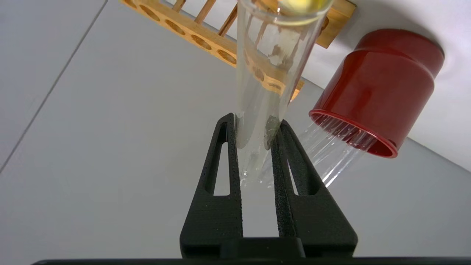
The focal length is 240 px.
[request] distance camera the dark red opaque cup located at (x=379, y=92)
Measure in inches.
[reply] I'd say 7.1 inches.
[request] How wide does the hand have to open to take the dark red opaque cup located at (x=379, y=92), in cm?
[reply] About 7.4 centimeters, judging by the image.
